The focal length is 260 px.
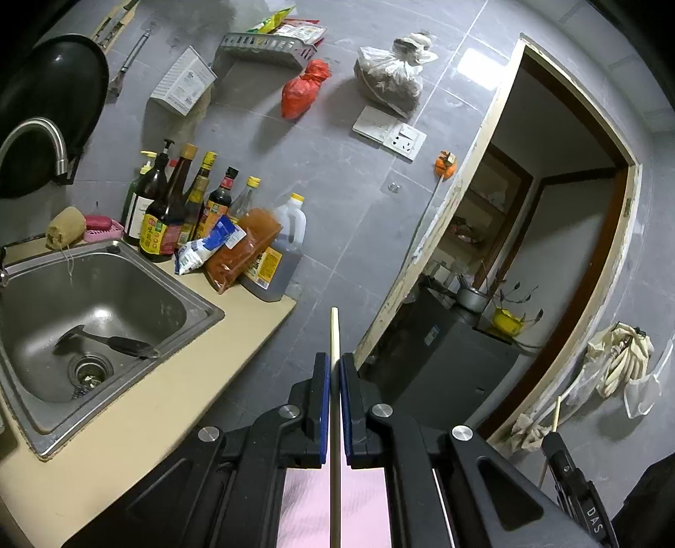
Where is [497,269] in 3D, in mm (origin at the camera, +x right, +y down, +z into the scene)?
(1228, -185, 1668)

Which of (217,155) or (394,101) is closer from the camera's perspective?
(394,101)

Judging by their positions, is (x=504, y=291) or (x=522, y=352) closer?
(x=522, y=352)

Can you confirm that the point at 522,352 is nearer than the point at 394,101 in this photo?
No

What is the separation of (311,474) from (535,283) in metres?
1.54

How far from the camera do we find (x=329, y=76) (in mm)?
483

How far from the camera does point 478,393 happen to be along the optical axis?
1113mm

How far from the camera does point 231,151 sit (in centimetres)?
59.4

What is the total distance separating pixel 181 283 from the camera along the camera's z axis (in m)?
0.47

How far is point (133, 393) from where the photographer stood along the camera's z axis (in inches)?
8.53

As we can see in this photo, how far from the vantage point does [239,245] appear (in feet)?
1.72

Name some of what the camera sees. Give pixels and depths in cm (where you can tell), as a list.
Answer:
- sink (127,269): 42.5 cm
- bottles (182,210): 48.0 cm
- dark utensil (114,344): 27.2 cm
- pale chopstick (334,333)

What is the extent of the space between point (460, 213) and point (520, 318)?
3.122 feet

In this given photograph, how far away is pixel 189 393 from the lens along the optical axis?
0.885ft

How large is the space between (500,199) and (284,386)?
1.97m

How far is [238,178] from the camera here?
24.10 inches

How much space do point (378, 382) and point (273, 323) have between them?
1106mm

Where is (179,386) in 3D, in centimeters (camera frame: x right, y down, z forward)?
(-19.3, 11.6, 26.9)
